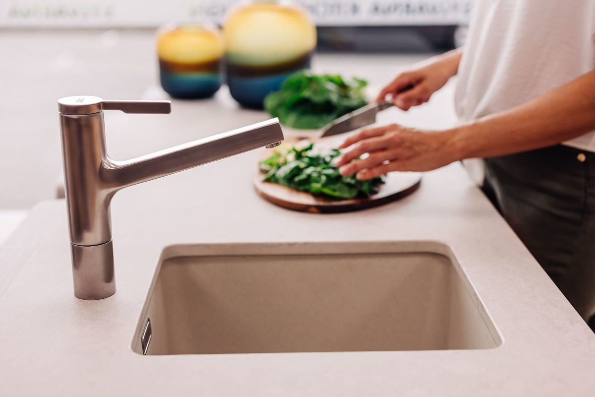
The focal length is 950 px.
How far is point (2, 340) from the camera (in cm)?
106.8
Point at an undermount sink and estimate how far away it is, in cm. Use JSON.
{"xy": [310, 301], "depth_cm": 130.2}
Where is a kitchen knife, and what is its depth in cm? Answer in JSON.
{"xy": [355, 119], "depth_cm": 155.4}
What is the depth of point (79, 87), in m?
2.479
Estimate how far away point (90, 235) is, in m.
1.098
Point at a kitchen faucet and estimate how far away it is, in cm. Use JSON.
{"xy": [116, 176], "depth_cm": 107.5}
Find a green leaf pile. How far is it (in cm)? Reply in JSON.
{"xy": [316, 174], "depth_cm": 140.4}
